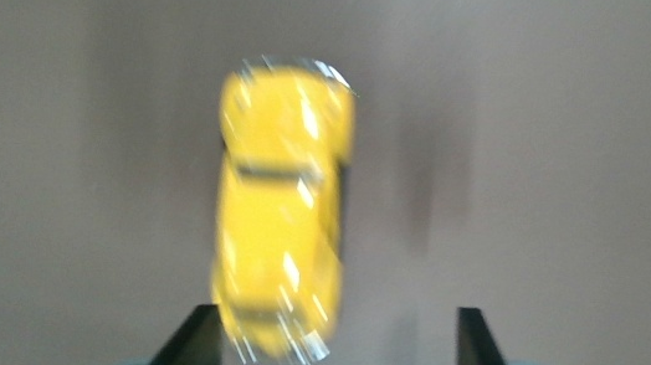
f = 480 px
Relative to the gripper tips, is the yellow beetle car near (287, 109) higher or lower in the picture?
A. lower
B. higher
B.

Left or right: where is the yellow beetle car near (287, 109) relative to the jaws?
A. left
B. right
A.

